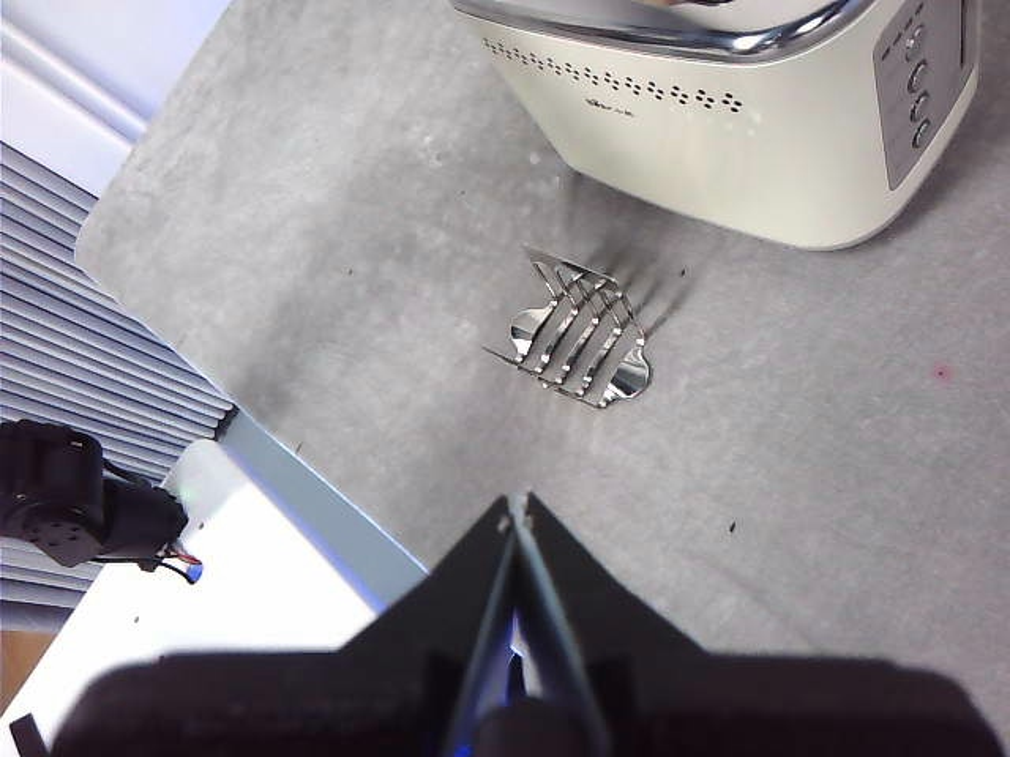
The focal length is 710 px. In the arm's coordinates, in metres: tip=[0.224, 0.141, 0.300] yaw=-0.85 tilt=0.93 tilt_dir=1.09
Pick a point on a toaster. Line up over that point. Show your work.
Toaster: pixel (791, 122)
Spot straight below the gripper: (769, 681)
Gap right in the picture ~ 0.063 m
Gap up in the picture ~ 0.214 m
Picture right, in the arm's axes = (cos(yaw), sin(yaw)) = (cos(-0.85), sin(-0.85)) = (0.660, -0.751)
Picture up, in the arm's axes = (-sin(yaw), cos(yaw)) = (0.751, 0.660)
Move = gap right * picture right + gap up * picture up = 0.063 * (0.660, -0.751) + 0.214 * (0.751, 0.660) = (0.202, 0.094) m
Goal = tip + move = (0.224, 0.141) + (0.202, 0.094) = (0.426, 0.235) m
Distance to move = sqrt(0.202**2 + 0.094**2) = 0.223 m
Lined up to begin with (within 0.02 m)? 0.223 >= 0.02, so no
